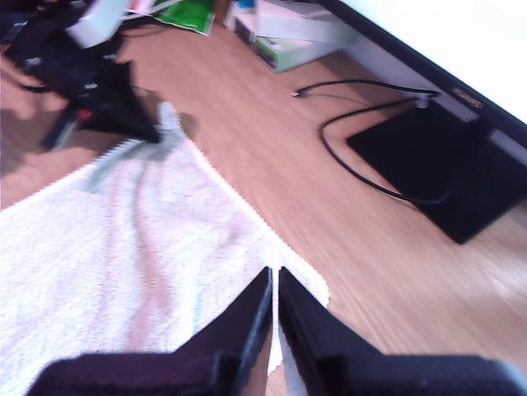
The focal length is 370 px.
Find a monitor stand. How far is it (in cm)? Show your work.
Location: (426, 152)
Edges: (398, 116), (503, 213)
Apparent size = sqrt((503 - 398)^2 + (213 - 116)^2) = 143 px
Real size ≈ 17.5 cm
Distance from the camera = focal length * real size / apparent size = 370 * 17.5 / 143 = 45.3 cm
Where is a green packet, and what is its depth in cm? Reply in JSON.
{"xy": [187, 14], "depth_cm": 59.5}
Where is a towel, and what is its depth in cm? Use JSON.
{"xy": [128, 253], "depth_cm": 33.2}
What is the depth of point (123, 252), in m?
0.330
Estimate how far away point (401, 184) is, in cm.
42.5
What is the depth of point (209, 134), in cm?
44.8
